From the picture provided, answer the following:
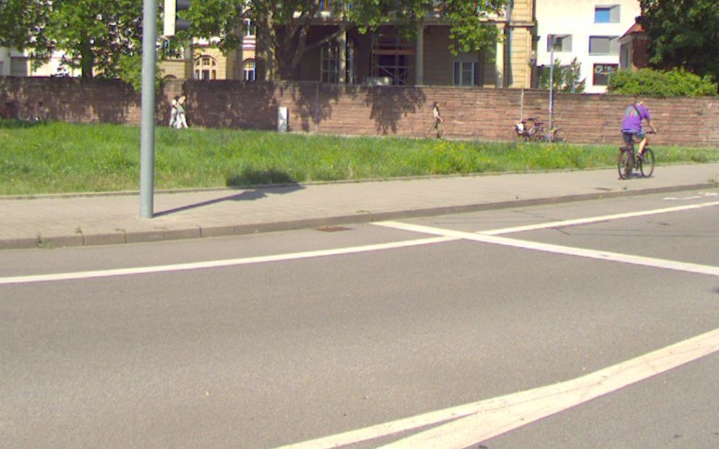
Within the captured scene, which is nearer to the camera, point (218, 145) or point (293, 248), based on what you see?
point (293, 248)

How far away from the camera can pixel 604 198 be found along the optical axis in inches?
662

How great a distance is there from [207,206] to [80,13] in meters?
30.2

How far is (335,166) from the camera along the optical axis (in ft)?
56.7

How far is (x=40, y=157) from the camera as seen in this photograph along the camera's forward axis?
52.8 feet

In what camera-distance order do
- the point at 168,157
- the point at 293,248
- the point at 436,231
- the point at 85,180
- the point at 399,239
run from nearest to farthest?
the point at 293,248
the point at 399,239
the point at 436,231
the point at 85,180
the point at 168,157

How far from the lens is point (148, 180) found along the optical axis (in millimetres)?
13721

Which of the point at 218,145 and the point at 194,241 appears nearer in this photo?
the point at 194,241

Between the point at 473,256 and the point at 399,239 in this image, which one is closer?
the point at 473,256

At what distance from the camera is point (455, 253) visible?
987cm

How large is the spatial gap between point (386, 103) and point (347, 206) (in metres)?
26.9

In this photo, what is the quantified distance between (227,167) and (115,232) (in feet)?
21.5

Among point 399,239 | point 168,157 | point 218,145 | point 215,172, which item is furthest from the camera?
point 218,145

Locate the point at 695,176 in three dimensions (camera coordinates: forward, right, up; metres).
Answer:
(21.86, 8.02, 1.19)

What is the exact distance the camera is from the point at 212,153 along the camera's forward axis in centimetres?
1889

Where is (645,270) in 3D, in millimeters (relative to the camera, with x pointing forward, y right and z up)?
(9144, 2838, -412)

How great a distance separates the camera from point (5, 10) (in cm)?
4147

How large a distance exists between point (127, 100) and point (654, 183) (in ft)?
96.3

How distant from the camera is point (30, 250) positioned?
29.7 feet

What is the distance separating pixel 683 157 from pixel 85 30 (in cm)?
2667

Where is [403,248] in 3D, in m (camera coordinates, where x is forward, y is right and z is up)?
(10.13, 0.48, -0.25)

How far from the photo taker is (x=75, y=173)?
556 inches

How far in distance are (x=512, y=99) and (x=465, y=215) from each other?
26277mm
